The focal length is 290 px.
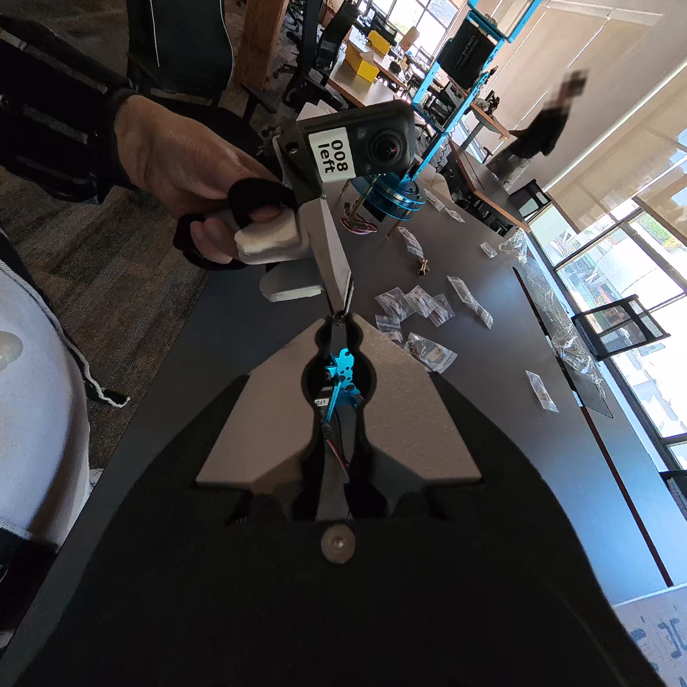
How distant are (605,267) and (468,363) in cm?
448.4

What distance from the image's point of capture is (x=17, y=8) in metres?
1.912

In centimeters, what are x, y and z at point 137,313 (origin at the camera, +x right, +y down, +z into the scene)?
(-89.6, -13.0, 125.3)

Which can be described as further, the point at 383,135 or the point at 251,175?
the point at 383,135

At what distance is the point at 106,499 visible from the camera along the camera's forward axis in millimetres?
143

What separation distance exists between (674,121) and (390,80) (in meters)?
3.222

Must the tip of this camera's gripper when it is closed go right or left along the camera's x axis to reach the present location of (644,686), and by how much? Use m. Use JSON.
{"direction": "right", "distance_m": 0.042}

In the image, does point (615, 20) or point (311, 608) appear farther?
point (615, 20)

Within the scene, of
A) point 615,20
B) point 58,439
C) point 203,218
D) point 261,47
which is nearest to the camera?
point 58,439

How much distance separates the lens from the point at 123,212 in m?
1.492

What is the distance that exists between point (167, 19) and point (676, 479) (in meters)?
3.368

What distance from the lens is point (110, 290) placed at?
124.9 cm

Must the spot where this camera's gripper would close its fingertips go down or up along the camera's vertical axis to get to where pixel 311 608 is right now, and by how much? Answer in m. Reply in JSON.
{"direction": "down", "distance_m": 0.053}

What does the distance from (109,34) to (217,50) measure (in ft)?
6.057

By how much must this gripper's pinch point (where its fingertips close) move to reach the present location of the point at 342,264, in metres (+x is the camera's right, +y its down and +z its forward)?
(0.001, -0.030, 0.004)

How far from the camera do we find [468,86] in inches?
12.43

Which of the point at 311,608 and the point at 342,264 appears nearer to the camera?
the point at 311,608

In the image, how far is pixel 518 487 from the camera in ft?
0.205

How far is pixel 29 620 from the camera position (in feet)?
0.375

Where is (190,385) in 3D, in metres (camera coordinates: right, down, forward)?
(-0.101, 0.028, 0.192)

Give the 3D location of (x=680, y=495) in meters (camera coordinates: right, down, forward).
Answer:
(1.837, 0.829, 1.573)

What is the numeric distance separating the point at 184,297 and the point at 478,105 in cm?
391.8

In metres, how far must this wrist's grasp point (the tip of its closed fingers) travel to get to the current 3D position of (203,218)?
0.132

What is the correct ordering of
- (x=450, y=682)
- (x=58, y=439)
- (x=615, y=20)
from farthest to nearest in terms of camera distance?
(x=615, y=20), (x=58, y=439), (x=450, y=682)

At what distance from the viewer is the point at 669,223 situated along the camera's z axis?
3.020 metres

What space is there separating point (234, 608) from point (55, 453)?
17.4 cm

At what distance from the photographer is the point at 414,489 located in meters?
0.064
